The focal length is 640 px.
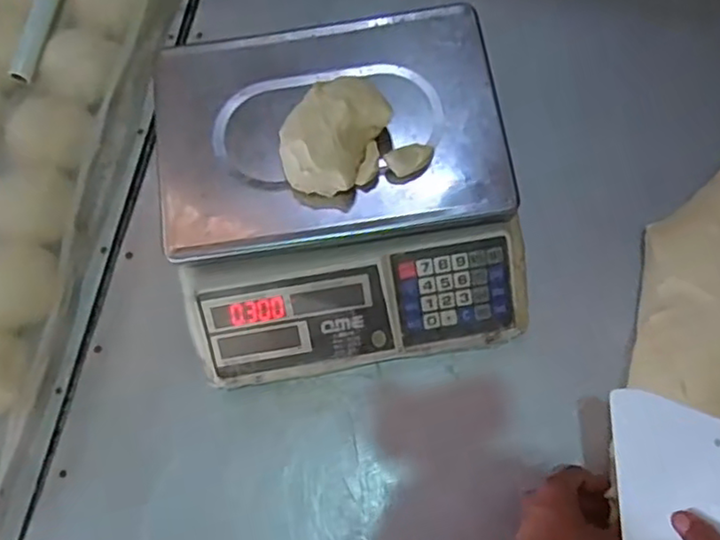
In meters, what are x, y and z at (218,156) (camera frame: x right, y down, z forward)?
(-0.131, -0.105, 0.603)

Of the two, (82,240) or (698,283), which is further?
(82,240)

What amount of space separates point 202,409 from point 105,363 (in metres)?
0.111

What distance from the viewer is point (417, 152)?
57.8 centimetres

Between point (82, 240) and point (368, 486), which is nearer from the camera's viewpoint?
point (368, 486)

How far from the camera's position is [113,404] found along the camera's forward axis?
642 mm

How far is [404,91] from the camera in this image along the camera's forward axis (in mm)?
622

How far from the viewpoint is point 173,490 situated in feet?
2.017

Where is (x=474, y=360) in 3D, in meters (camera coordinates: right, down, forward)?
(0.114, 0.090, 0.627)

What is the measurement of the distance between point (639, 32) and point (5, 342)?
0.798 meters

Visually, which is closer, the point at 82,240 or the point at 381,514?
the point at 381,514

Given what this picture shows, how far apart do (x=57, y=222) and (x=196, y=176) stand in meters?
0.181

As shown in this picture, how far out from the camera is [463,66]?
62.7 centimetres

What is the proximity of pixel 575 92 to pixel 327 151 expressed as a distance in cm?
34.4

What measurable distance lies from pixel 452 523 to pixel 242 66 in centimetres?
47.4

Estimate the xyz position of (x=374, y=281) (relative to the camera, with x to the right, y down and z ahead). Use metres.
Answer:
(0.014, 0.011, 0.587)

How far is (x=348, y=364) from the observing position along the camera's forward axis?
61.2cm

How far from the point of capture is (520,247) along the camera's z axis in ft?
1.972

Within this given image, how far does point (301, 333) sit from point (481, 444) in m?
0.203

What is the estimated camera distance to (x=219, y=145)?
0.606 m

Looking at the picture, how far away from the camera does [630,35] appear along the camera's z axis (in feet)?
2.594
